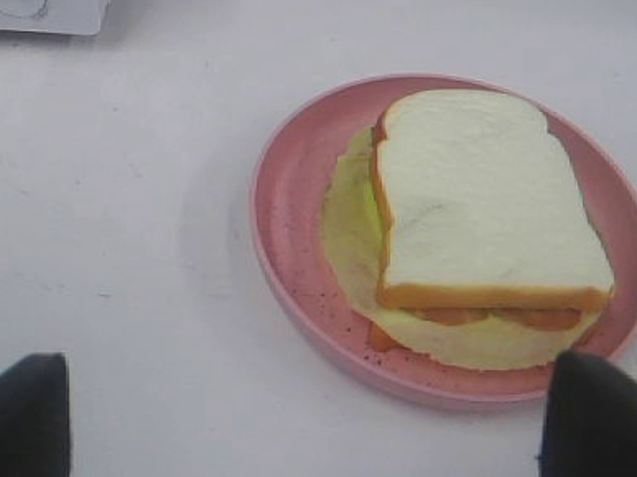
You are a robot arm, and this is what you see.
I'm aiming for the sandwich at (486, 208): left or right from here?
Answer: right
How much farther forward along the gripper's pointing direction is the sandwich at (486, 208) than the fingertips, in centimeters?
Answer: 26.3 centimeters
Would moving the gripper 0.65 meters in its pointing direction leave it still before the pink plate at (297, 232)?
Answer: no
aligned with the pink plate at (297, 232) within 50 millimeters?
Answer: no
